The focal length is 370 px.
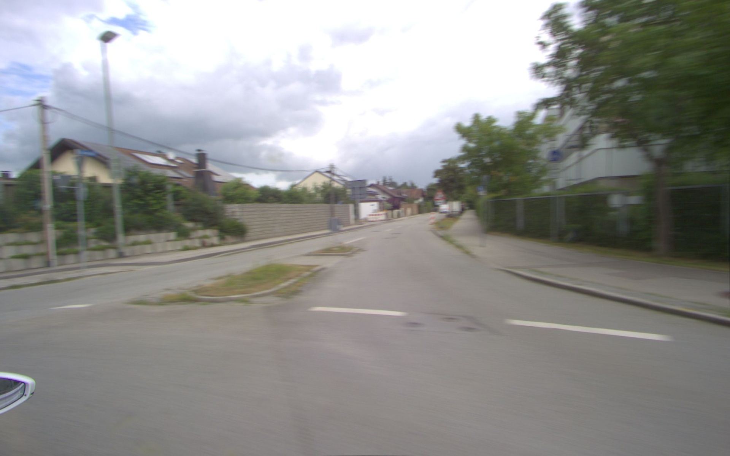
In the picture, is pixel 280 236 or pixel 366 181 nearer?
pixel 280 236

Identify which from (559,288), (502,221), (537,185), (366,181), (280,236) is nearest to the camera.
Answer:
(559,288)

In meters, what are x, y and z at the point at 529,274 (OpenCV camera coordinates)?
(3.68, 0.86, 8.41)

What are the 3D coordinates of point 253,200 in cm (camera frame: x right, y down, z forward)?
(-693, -202, 2301)

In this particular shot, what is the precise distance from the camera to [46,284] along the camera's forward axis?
9.81 m

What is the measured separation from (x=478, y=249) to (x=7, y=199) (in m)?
16.5

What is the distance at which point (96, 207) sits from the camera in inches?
589

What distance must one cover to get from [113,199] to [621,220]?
1903 centimetres

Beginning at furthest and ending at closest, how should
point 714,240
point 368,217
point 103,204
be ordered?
1. point 368,217
2. point 103,204
3. point 714,240

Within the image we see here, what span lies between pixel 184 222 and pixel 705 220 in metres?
19.2

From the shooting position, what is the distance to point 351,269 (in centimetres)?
1033

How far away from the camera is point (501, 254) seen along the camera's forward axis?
490 inches

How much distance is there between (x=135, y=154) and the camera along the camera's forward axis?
33.7m

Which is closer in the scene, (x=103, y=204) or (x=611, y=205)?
(x=611, y=205)

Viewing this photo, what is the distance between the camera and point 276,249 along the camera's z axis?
18.1 m

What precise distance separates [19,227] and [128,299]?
335 inches

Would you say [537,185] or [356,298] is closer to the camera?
[356,298]

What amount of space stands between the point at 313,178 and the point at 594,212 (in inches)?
2088

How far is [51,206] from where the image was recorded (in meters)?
12.6

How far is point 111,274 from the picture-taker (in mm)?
11091

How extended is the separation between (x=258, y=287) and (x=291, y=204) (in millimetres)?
19241

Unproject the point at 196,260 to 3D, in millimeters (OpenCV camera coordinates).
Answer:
(-6375, 918, 14103)

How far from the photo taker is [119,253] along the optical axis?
15.0 metres
